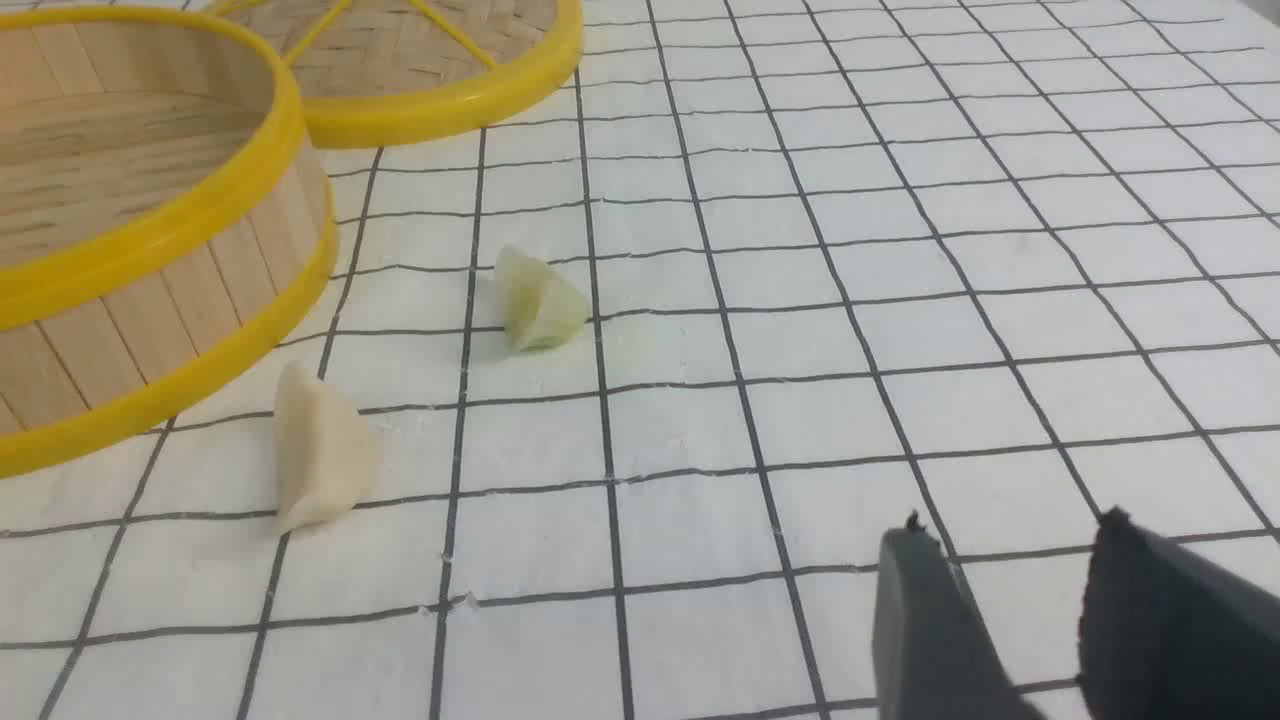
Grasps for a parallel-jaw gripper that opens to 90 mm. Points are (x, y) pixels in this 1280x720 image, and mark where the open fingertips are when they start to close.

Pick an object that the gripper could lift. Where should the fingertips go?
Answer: [[472, 280], [609, 335]]

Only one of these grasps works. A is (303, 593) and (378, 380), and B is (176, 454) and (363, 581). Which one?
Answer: A

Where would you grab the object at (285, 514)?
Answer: [[239, 478], [408, 450]]

